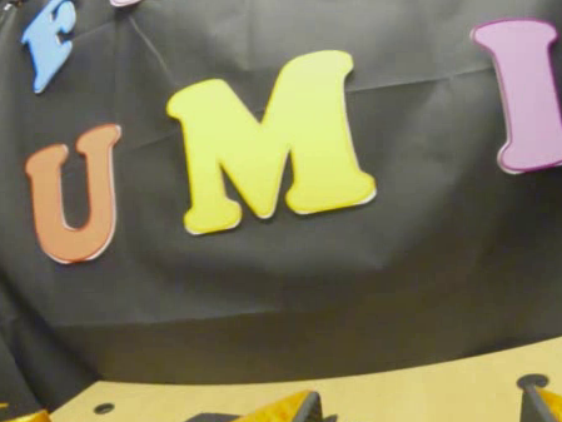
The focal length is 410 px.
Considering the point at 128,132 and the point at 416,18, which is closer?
the point at 416,18

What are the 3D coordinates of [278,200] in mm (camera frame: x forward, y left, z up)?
(668, 5, 19)

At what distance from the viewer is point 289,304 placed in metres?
0.69

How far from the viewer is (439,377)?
0.59 m

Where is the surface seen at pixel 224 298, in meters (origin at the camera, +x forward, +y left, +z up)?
(0.722, 0.110, -0.176)

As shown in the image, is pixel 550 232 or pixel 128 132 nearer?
pixel 550 232

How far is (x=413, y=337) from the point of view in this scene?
0.66 metres

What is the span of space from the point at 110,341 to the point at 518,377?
0.79 metres

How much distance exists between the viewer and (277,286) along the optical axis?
68.3 centimetres

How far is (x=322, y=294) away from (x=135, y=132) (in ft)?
1.63

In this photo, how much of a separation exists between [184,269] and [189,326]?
4.99 inches

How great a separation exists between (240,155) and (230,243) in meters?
0.17

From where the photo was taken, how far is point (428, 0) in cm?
58.2

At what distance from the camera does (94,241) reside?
0.77 metres

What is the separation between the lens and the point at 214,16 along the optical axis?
0.69 metres

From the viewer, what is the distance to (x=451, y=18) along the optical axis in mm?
572

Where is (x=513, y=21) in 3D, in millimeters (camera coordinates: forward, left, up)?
(544, -368, 389)

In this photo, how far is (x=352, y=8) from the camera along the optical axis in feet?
2.02

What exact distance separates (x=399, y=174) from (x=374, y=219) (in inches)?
3.60

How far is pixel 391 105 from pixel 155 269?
542 mm
